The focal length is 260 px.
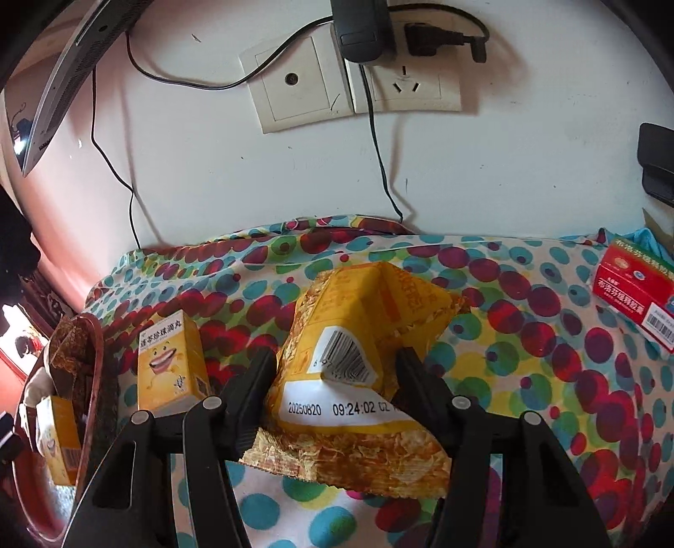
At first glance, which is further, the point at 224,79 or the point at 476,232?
the point at 476,232

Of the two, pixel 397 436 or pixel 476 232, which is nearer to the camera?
pixel 397 436

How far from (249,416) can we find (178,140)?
0.960ft

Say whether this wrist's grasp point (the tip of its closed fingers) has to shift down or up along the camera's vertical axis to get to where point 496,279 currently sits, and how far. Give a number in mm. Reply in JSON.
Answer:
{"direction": "up", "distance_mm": 42}

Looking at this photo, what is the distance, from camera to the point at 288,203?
25.7cm

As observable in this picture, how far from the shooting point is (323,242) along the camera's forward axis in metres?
0.247

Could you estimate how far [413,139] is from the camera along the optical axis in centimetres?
18.1

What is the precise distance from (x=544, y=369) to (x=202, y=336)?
0.864 feet

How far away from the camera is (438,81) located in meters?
0.133

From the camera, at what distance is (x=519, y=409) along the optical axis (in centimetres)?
10.9

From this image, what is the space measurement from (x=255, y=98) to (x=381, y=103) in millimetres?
107

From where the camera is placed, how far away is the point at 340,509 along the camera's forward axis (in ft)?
0.311

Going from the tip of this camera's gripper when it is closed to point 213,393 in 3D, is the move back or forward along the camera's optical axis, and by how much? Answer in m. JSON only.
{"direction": "forward", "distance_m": 0.031}

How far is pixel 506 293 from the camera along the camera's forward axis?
0.167 m

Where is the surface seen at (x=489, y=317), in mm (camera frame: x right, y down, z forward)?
(107, 22, 158)

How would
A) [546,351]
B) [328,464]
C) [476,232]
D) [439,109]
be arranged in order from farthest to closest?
[476,232] > [439,109] > [546,351] > [328,464]

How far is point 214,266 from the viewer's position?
0.265 meters

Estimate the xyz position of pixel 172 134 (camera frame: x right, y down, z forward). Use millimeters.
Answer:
(-185, -172, 213)

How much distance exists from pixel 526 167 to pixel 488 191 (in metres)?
0.045

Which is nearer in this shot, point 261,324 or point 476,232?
point 261,324

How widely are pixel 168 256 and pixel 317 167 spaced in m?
0.267

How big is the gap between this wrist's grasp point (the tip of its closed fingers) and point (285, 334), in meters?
0.069

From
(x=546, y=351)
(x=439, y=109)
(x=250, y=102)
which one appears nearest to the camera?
(x=546, y=351)

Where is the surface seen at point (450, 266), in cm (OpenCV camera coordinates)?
(9.5, -1.6, 20.0)

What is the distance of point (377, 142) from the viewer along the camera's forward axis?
0.626 feet

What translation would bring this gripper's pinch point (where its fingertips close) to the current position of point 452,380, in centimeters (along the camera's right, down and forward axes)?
(6.7, 1.9, 0.6)

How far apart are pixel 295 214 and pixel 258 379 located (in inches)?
8.29
